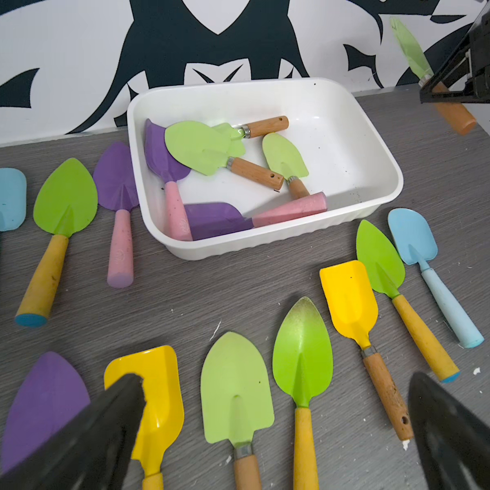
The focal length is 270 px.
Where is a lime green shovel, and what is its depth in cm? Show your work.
Position in the image: (238, 412)
Opposite edges: (202, 414), (272, 408)
Apparent span = √((272 - 202)² + (414 - 408)²) = 70 px
True span ≈ 7.3 cm
Distance = focal length · true span / apparent span = 270 · 7.3 / 70 = 28.2 cm
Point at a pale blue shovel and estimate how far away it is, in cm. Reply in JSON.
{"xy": [412, 235], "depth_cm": 43.1}
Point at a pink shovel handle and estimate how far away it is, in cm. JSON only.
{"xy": [121, 252], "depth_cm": 31.6}
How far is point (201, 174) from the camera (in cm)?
41.4
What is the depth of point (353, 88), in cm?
63.4
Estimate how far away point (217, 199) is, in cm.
40.1
